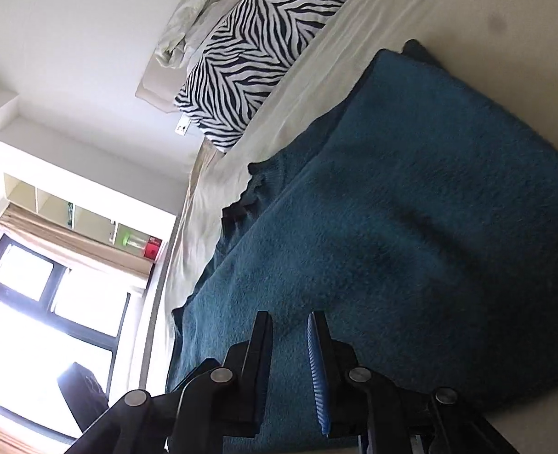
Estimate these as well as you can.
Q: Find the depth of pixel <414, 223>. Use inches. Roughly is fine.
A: Pixel <414, 223> sits about 5 in away.
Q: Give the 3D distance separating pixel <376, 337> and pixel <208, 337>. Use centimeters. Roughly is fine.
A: Around 23 cm.
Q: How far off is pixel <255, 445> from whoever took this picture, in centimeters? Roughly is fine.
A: That's 17 cm.
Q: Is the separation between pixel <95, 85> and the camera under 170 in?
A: Yes.
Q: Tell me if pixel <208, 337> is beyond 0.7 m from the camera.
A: No.
